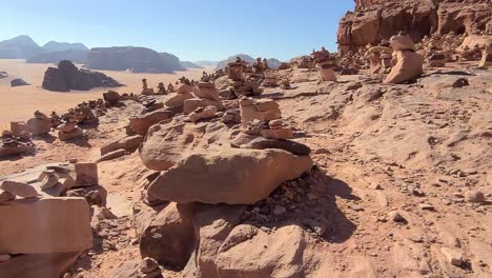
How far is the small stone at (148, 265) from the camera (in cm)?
471.5
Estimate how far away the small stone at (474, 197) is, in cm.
496.5
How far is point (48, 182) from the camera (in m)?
6.412
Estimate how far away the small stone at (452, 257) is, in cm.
395.2
